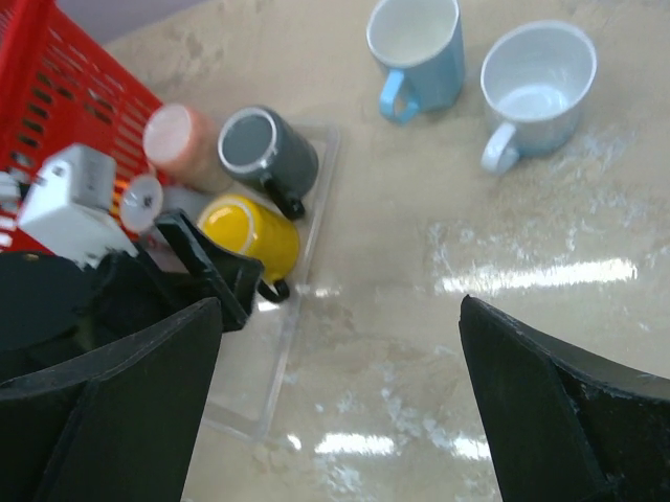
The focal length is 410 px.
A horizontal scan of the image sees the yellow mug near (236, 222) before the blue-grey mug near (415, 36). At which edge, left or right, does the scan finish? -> Right.
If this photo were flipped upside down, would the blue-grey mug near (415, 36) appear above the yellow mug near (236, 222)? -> No.
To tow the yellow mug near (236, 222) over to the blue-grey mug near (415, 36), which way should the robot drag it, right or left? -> Right.
